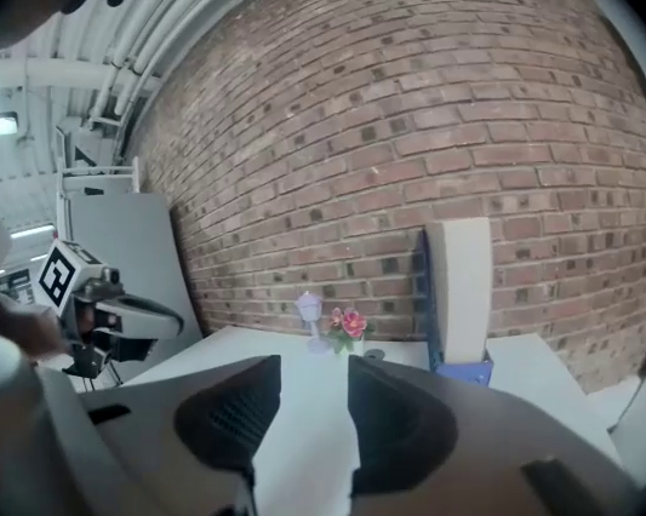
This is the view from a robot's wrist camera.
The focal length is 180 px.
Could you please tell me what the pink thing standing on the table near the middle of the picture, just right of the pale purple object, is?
It is a pink flower with some green leaves.

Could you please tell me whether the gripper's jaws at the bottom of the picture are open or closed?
Open

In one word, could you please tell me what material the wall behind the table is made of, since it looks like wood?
Brick

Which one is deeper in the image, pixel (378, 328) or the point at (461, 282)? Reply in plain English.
Of the point at (461, 282) and pixel (378, 328), the one with the larger depth is pixel (378, 328).

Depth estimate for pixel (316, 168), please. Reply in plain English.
Looking through the camera, pixel (316, 168) is about 50.4 centimetres away.

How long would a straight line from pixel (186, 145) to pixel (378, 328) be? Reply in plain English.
Pixel (186, 145) and pixel (378, 328) sit about 120.6 centimetres from each other.

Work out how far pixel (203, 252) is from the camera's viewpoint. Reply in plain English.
The depth of pixel (203, 252) is 80.8 centimetres.

